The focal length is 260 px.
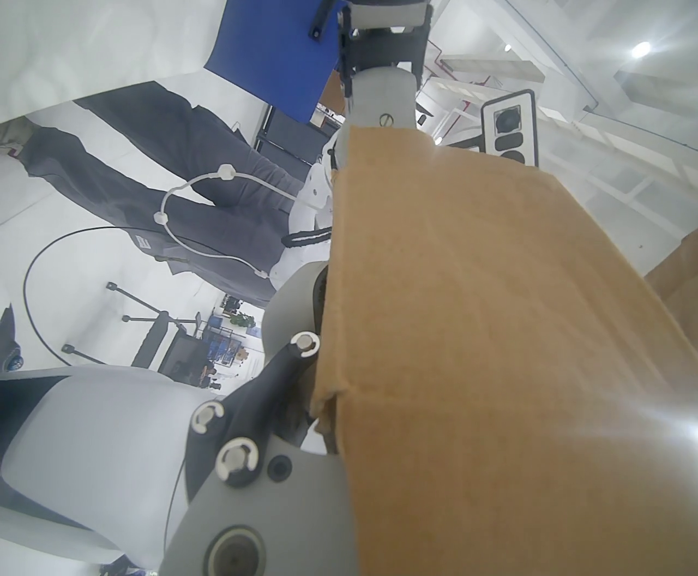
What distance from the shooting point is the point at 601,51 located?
4030mm

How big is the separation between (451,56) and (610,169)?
416.7 centimetres

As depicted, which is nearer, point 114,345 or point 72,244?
point 72,244

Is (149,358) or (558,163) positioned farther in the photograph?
(558,163)

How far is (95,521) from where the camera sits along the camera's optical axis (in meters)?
0.238

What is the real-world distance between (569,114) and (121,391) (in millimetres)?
7614

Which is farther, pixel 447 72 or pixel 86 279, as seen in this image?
pixel 447 72

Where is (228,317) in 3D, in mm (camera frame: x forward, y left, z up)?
(5900, 2520, -672)

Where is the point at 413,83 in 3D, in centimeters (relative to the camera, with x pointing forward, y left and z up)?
(14.8, -4.4, 11.9)

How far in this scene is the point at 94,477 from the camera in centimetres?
25.2

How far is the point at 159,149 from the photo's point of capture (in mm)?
757

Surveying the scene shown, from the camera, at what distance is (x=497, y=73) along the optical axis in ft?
18.400

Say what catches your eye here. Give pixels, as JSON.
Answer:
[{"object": "carton", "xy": [491, 354]}]

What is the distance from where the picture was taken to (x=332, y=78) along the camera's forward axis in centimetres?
61.8

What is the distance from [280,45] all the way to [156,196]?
1.702 feet

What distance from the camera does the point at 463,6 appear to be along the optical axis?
195.64 inches

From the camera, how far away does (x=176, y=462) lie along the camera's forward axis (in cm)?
29.1

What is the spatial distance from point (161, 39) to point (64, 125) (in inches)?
43.65
